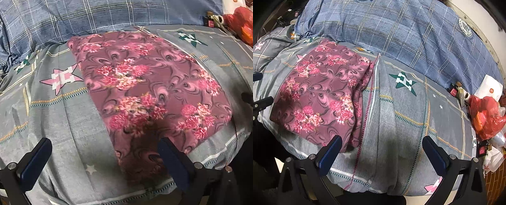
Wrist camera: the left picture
Q: The blue plaid quilt located at (90,4) — depth?
[1] 117 cm
[2] 32 cm
[3] 224 cm
[4] 61 cm
A: [2]
Q: The grey star-patterned bedding located at (70,122) — depth?
[1] 32 cm
[2] 19 cm
[3] 6 cm
[4] 11 cm
A: [2]
Q: Pixel (92,88) — depth?
[1] 53 cm
[2] 10 cm
[3] 31 cm
[4] 18 cm
A: [4]
Q: Pixel (191,104) — depth?
[1] 17 cm
[2] 36 cm
A: [1]
